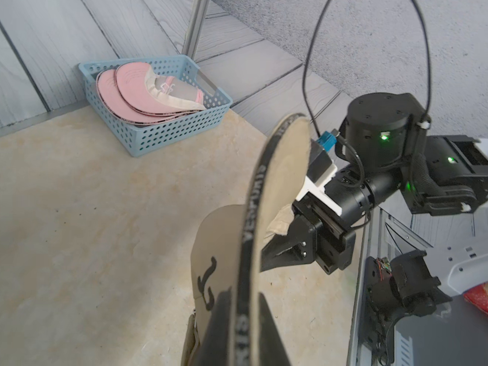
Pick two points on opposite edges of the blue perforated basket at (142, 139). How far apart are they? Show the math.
Actual span ≈ 28.5 cm
Edges: (98, 114), (202, 74)
Span in the image = √((202 − 98)² + (114 − 74)²) = 111 px
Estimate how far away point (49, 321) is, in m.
0.305
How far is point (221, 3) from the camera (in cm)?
71.4
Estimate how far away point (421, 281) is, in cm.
43.2
